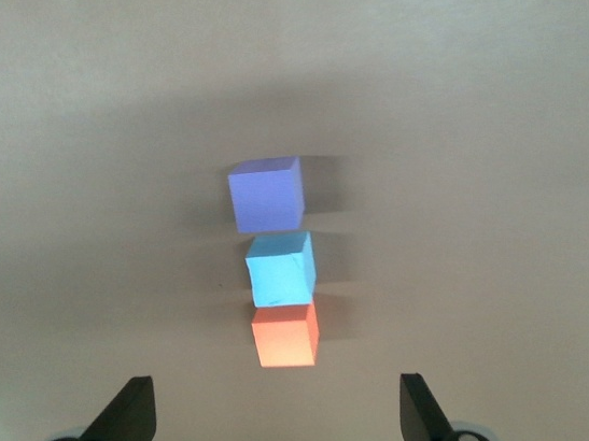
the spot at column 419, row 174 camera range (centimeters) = 43.0
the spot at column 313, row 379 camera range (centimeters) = 55.0
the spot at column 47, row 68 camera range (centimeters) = 44.5
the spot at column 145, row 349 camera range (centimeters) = 56.9
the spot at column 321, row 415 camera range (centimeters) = 57.3
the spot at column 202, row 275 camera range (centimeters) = 51.3
